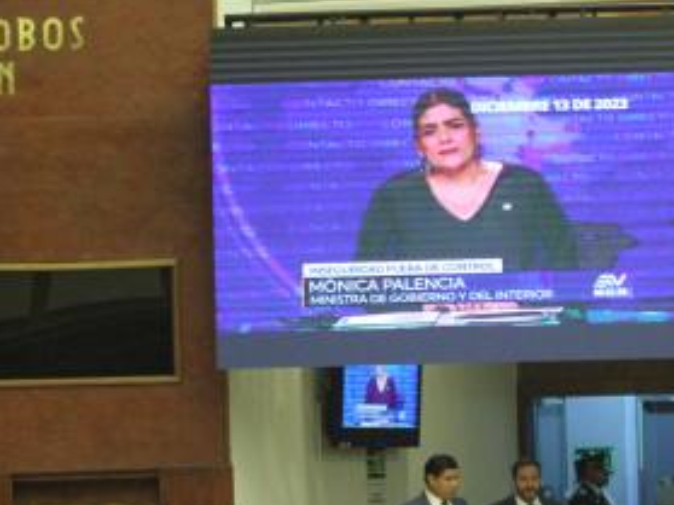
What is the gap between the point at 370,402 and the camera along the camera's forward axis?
60.9 ft

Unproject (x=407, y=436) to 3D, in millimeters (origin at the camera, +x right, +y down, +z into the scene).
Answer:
(455, 1194, 19072)

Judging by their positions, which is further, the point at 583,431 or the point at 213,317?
the point at 583,431

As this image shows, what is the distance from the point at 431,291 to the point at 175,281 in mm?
1486

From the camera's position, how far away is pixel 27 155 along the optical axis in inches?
665

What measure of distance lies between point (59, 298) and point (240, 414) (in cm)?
123

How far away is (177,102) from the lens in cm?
1688

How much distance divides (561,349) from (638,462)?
9.70 meters

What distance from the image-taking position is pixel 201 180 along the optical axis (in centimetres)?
1685

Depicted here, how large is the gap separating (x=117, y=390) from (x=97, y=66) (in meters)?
1.86

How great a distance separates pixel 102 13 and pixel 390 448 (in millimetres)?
3950

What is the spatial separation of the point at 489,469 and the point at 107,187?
602 cm

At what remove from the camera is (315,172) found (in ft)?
54.0

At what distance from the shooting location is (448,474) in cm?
1751

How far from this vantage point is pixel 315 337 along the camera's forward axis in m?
16.4

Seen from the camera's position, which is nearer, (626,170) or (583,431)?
(626,170)

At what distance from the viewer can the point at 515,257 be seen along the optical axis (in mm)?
16377

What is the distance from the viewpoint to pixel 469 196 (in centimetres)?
1641

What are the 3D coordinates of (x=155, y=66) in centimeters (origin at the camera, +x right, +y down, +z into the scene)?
(-104, -106, 1689)

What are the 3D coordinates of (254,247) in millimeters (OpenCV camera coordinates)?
(-457, -27, 16411)
